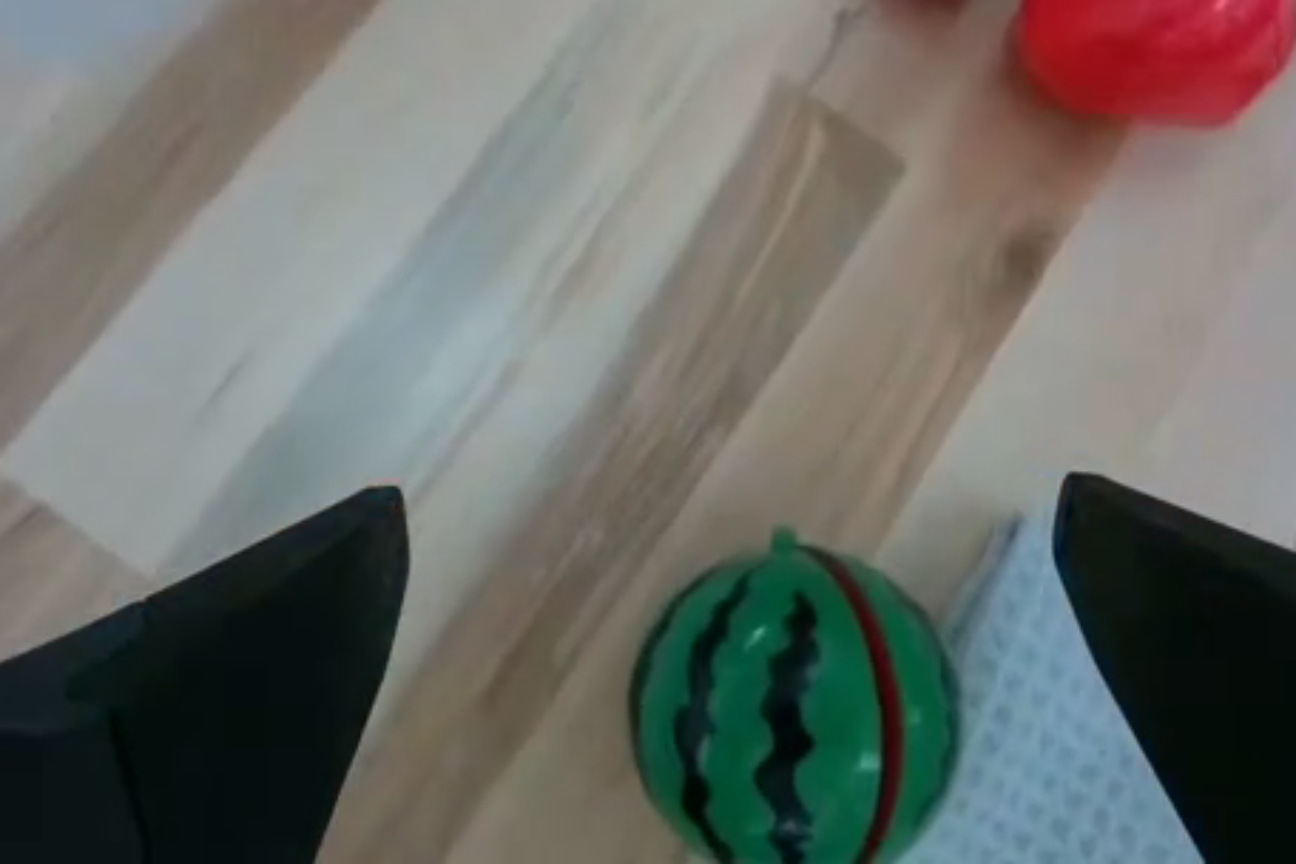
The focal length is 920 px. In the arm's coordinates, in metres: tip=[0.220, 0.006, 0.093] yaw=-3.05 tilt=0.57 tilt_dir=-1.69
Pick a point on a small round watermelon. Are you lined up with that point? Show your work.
Small round watermelon: at (794, 680)
Spot straight below the gripper: (623, 539)
Gap right in the image ≈ 0.026 m
Gap up in the image ≈ -0.025 m
Image right, in the arm's axes = (cos(yaw), sin(yaw)) = (cos(-3.05), sin(-3.05)) = (-0.996, -0.091)
Image up, in the arm's axes = (-sin(yaw), cos(yaw)) = (0.091, -0.996)
Move = gap right * image right + gap up * image up = 0.026 * (-0.996, -0.091) + (-0.025) * (0.091, -0.996) = (-0.028, 0.023) m
New position = tip + move = (0.220, 0.006) + (-0.028, 0.023) = (0.192, 0.029) m
Distance to move = sqrt((-0.028)^2 + 0.023^2) = 0.036 m
Lined up (within 0.02 m)? 0.036 >= 0.02, so no
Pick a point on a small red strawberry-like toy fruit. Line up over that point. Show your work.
Small red strawberry-like toy fruit: at (1155, 38)
Spot straight below the gripper: (623, 539)
Gap right in the image ≈ 0.118 m
Gap up in the image ≈ 0.113 m
Image right, in the arm's axes = (cos(yaw), sin(yaw)) = (cos(-3.05), sin(-3.05)) = (-0.996, -0.091)
Image up, in the arm's axes = (-sin(yaw), cos(yaw)) = (0.091, -0.996)
Move = gap right * image right + gap up * image up = 0.118 * (-0.996, -0.091) + 0.113 * (0.091, -0.996) = (-0.107, -0.123) m
New position = tip + move = (0.220, 0.006) + (-0.107, -0.123) = (0.113, -0.117) m
Distance to move = sqrt((-0.107)^2 + (-0.123)^2) = 0.163 m
Lined up before moving (within 0.02 m)? 0.163 >= 0.02, so no
